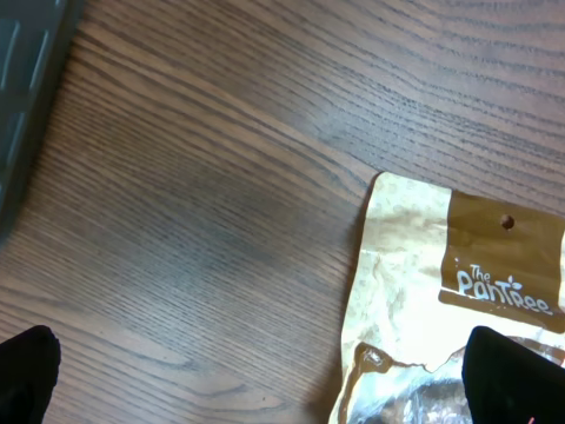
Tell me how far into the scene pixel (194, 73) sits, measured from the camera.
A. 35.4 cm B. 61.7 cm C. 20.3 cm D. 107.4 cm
C.
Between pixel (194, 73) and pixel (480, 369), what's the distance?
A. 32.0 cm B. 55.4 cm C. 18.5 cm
C.
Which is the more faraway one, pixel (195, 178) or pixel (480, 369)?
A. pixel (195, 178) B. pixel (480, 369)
A.
